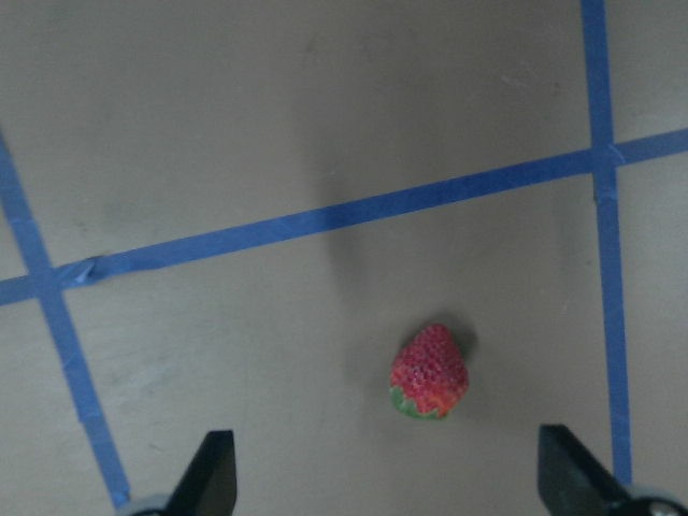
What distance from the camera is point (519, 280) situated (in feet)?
0.718

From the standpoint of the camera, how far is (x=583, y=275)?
0.221 m

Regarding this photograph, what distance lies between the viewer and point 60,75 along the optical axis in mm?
182

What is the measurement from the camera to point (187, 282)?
0.671 feet

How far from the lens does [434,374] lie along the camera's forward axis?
0.647ft

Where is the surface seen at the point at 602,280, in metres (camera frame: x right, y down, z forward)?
(0.115, 0.009, 0.223)

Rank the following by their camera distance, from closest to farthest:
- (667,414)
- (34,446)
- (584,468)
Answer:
(584,468), (34,446), (667,414)

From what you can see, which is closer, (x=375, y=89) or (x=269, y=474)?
(x=375, y=89)

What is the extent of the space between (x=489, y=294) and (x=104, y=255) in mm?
161

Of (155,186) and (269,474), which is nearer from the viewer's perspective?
(155,186)

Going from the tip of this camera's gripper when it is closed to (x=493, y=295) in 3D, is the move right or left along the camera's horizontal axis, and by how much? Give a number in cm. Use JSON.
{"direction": "right", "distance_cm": 5.3}

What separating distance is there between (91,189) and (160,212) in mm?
27

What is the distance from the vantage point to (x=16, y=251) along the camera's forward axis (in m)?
0.195

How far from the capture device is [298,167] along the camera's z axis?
0.198m

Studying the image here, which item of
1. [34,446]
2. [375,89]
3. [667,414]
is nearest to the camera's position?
[375,89]

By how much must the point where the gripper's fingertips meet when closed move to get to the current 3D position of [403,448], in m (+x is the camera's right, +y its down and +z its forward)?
(0.015, 0.031, 0.073)

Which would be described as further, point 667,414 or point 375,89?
point 667,414

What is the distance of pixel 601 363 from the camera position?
0.233 m

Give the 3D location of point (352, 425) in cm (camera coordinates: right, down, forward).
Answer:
(0.3, 7.5, 22.8)

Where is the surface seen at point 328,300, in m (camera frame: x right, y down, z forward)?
(-0.007, 0.017, 0.212)

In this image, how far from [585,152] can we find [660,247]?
0.058 m

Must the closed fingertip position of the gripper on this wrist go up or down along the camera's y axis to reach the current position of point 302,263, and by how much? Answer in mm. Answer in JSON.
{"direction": "up", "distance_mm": 56}

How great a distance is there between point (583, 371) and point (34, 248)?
0.243m

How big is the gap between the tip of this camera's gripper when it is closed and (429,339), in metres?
0.057

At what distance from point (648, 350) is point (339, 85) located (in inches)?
7.34

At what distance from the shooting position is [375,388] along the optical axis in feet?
0.738

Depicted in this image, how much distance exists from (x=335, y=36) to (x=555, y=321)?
15.4 centimetres
